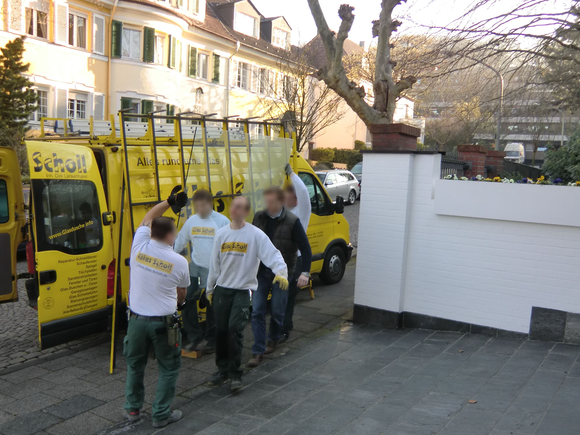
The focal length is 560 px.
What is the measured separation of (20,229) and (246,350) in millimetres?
3230

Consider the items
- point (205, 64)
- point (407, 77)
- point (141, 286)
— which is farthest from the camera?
point (205, 64)

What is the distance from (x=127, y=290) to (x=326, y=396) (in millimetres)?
2657

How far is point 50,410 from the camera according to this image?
4649 mm

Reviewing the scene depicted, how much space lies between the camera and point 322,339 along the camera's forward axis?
6470 mm

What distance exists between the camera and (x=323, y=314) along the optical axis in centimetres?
772

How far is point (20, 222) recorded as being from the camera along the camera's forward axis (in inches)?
273

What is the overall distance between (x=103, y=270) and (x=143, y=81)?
19538mm

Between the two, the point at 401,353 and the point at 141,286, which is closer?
the point at 141,286

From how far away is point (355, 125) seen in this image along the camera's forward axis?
4176cm

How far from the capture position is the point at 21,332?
6.95 m

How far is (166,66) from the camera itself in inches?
984

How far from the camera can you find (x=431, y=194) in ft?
21.6

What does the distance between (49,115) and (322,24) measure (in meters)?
14.1

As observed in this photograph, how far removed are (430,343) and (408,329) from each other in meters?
0.60

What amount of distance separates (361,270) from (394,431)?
3.20 metres

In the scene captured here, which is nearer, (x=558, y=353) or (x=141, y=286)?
(x=141, y=286)

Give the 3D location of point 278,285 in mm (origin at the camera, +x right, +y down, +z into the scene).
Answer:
(-121, 705, 5794)

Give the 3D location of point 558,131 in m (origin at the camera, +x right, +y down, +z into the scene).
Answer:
(18.77, -5.99, 39.25)

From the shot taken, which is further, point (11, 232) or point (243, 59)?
point (243, 59)

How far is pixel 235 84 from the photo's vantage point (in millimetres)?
30453

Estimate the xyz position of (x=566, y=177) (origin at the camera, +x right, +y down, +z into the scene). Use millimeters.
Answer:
(4800, -696, 9707)

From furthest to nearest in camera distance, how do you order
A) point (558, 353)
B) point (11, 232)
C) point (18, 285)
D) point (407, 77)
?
point (407, 77), point (18, 285), point (11, 232), point (558, 353)
